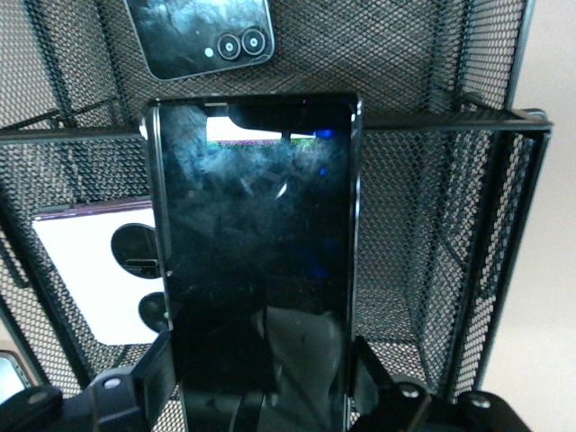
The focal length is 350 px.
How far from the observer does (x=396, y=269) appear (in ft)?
1.047

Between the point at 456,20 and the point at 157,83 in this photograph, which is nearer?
the point at 456,20

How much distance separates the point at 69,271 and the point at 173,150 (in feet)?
0.363

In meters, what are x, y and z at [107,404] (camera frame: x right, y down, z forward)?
(-0.053, 0.055, 0.101)

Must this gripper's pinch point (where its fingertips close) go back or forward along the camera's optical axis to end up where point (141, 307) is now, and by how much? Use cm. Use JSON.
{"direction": "forward", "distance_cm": 2.0}

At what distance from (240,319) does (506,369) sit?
362mm

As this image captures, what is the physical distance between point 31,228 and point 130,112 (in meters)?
0.129

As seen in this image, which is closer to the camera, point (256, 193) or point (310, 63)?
point (256, 193)

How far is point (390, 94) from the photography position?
0.256 meters

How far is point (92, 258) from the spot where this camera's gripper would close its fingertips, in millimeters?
96

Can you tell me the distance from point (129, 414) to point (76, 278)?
0.112m

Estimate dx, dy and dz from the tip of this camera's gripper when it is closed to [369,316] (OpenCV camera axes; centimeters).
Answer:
(8.5, 3.3, 16.1)

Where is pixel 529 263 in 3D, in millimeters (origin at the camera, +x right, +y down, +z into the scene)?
(213, 41, 307)

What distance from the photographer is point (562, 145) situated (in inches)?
10.30

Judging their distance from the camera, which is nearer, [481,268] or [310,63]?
[481,268]

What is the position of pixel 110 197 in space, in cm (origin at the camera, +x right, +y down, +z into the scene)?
(-8.8, -1.0, 17.0)

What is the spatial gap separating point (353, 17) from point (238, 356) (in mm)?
225

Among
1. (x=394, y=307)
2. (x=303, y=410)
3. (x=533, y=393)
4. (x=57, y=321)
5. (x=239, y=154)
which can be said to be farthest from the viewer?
(x=533, y=393)

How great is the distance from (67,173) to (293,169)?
0.414 feet

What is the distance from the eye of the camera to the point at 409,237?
0.991 ft

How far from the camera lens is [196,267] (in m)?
0.126

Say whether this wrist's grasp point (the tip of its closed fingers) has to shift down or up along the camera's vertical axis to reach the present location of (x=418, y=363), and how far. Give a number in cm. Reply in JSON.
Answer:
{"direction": "down", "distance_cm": 5.1}

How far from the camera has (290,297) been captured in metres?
0.126

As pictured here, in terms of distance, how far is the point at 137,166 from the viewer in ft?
0.532

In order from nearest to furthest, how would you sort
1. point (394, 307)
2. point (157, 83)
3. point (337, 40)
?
point (337, 40) → point (157, 83) → point (394, 307)

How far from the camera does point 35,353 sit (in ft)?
0.653

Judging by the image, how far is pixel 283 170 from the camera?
0.365 ft
